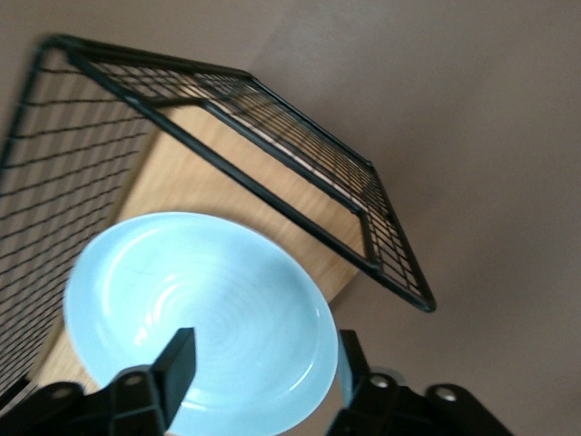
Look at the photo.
* **larger camera distance the surface at x=142, y=56 or the plate at x=209, y=309:** The plate at x=209, y=309.
* **camera range to the surface at x=68, y=53:** 0.112 m.
* **camera depth of the surface at x=250, y=394:** 0.236 m.
* **the surface at x=68, y=53 ↔ the plate at x=209, y=309 distance:** 0.162 m.
* **3D dist the surface at x=64, y=243 to the surface at x=142, y=56:** 0.374 m.
* **depth excess of the surface at x=64, y=243 over the surface at x=102, y=235:** 0.238 m.
